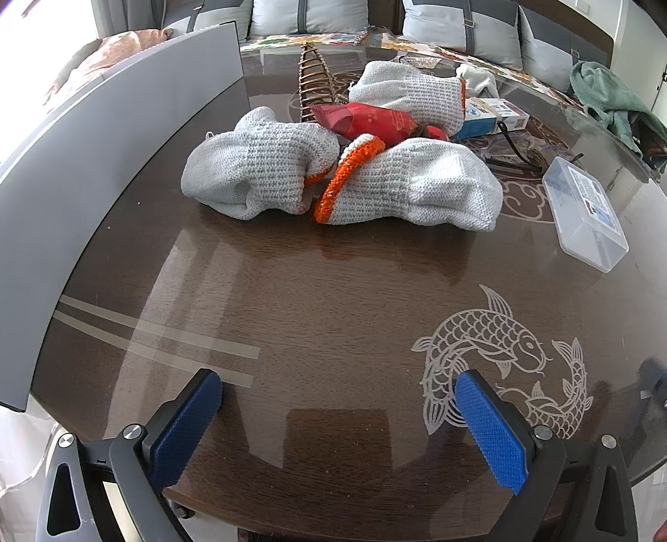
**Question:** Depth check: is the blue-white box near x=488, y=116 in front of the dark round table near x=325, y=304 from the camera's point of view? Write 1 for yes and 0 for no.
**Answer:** 0

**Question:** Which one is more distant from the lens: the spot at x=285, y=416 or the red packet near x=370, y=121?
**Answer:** the red packet near x=370, y=121

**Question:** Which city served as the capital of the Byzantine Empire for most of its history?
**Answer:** Constantinople served as the capital of the Byzantine Empire for most of its history.

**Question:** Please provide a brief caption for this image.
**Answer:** Robot gripper before gloves on a glossy table

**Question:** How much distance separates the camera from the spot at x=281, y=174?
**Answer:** 5.2 inches

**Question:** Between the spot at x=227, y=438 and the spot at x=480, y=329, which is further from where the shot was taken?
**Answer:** the spot at x=480, y=329

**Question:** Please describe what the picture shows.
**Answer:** Two gripper fingers with blue pads extend over a glossy dark table decorated with fish, on which lie white knitted gloves, a red packet, a clear plastic box and other small items, with grey cushions behind.

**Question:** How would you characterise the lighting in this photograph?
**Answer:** Bright light enters from the upper left and produces reflections on the glossy surface.

